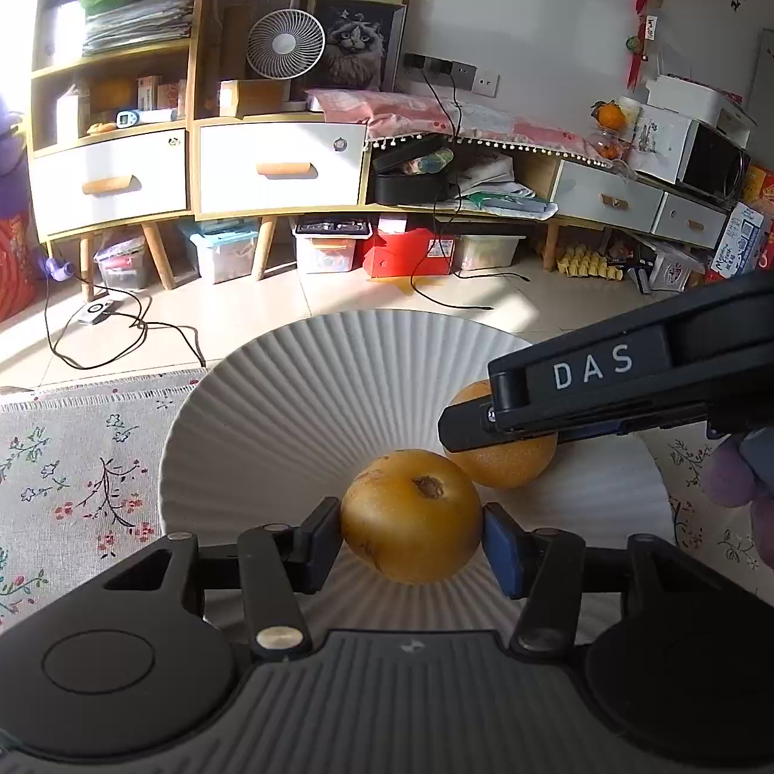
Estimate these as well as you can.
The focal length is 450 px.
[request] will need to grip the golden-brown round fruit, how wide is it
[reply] Around 0.045 meters across.
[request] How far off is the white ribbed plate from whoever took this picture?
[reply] 0.191 meters, roughly.
